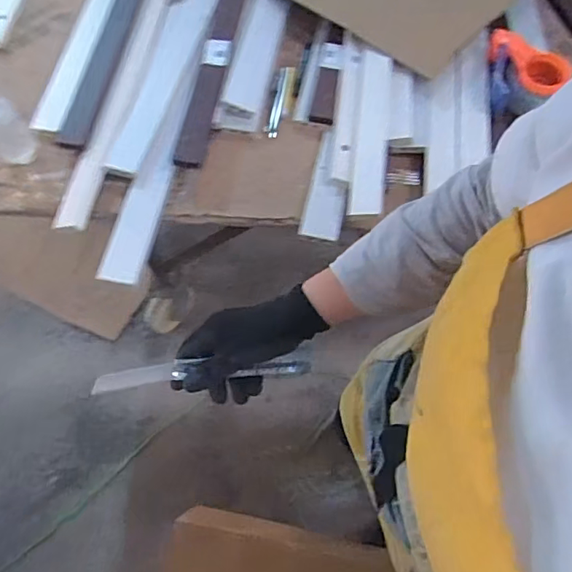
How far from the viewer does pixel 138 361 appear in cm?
142.6

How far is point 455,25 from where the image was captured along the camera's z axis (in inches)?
66.29

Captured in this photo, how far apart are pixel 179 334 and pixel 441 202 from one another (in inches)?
42.57

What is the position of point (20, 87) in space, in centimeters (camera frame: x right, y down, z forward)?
(-51.9, -38.7, 108.4)

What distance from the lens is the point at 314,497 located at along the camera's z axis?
1.334 metres

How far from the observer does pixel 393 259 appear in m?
0.483

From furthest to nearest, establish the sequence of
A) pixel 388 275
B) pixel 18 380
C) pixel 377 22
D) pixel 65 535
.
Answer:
pixel 377 22 > pixel 18 380 > pixel 65 535 > pixel 388 275

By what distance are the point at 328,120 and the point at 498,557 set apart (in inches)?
32.31

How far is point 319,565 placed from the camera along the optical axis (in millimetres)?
992

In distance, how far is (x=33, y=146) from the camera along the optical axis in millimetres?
933

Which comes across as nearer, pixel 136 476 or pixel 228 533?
pixel 228 533

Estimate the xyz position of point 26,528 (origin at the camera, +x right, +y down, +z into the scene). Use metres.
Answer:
(-0.595, 0.556, 1.287)

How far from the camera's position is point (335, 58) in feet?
3.265

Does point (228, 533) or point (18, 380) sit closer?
point (228, 533)

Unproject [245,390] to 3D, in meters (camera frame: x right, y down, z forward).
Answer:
(-0.041, 0.106, 0.568)

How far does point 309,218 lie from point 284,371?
371 millimetres

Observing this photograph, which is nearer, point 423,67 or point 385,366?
point 385,366

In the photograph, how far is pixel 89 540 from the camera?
127.3 centimetres

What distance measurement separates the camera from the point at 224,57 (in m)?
0.983

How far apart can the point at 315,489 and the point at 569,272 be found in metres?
1.188

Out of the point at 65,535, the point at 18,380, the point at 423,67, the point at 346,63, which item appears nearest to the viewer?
the point at 346,63

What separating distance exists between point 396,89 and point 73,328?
1026 mm

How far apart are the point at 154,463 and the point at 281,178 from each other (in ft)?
2.554
